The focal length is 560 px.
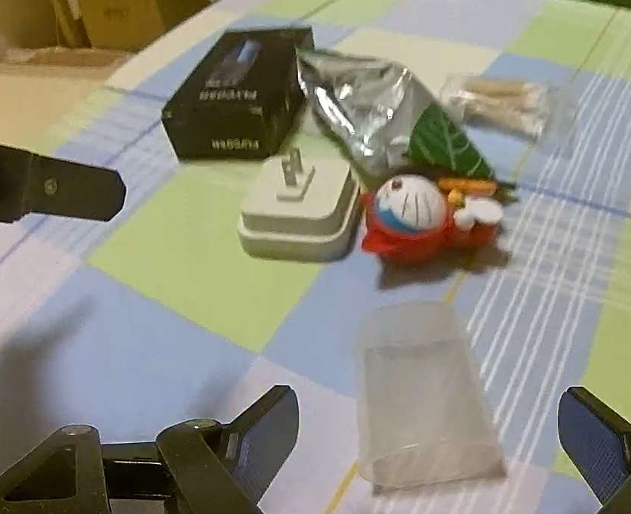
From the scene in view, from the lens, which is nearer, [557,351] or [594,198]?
[557,351]

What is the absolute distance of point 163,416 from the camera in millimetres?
254

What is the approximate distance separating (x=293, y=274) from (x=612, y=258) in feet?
0.566

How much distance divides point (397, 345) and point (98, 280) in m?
0.185

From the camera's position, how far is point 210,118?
1.206ft

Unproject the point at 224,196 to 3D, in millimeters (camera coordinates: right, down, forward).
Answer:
(-59, -39, 361)

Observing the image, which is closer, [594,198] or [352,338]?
[352,338]

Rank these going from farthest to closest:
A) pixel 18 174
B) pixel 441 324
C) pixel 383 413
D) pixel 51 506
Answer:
1. pixel 441 324
2. pixel 383 413
3. pixel 18 174
4. pixel 51 506

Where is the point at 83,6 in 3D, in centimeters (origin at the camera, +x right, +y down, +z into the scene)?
(-58.3, -58.5, 118.6)

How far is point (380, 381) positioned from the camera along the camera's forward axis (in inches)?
9.73

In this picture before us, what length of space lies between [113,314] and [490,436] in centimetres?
20.9

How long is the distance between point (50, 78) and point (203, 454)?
1.409 metres

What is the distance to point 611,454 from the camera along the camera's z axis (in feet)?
0.294

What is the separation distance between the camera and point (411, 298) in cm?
27.9

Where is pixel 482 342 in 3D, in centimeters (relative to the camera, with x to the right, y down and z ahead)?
(7.7, 4.0, 25.3)

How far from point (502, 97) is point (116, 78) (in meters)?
0.369

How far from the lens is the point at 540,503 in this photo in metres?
0.193

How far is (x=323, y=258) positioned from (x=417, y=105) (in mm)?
108

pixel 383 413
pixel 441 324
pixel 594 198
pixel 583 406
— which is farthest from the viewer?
pixel 594 198

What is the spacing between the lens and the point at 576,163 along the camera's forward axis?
1.087ft

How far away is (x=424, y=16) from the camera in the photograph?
51.6 centimetres

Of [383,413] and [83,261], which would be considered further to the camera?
[83,261]

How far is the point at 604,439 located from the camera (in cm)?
9.5
